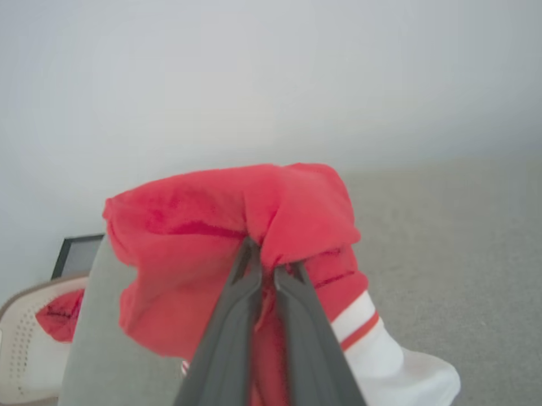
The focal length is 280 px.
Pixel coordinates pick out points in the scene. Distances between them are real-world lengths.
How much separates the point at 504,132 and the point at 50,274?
40.04 inches

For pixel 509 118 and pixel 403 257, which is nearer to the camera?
pixel 403 257

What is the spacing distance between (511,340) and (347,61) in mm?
366

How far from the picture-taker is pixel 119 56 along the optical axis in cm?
35.0

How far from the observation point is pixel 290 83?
0.401m

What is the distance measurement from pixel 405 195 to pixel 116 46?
1.354 ft

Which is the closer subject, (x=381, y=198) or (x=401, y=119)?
(x=381, y=198)

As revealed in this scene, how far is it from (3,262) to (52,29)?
57.4cm

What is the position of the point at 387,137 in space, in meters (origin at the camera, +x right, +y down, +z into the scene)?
(0.214, -0.120, 0.504)

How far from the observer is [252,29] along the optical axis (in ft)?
1.079

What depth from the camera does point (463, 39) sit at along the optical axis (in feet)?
1.150

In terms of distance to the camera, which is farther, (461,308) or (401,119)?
(401,119)

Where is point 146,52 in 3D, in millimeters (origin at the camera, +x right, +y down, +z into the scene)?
(-161, -194, 348)

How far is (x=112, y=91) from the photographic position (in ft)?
1.299

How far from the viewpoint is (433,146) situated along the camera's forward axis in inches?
20.78

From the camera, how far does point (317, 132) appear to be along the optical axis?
1.586 ft

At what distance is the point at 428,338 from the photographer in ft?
0.847

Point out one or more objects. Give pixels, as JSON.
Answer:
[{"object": "garment", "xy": [227, 225]}, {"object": "red cloth scrap", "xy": [58, 318]}, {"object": "beige perforated basket", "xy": [18, 349]}]
